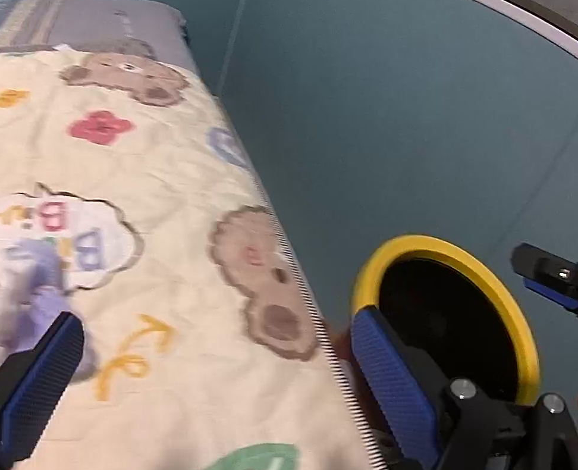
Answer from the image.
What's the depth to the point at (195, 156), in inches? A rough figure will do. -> 18 inches
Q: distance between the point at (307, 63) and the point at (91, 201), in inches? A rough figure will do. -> 34 inches
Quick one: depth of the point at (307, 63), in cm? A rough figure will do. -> 102 centimeters
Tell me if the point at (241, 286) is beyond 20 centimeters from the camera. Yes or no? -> Yes
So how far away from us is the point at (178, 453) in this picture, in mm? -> 214 millimeters
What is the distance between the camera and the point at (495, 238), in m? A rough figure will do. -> 0.54 meters
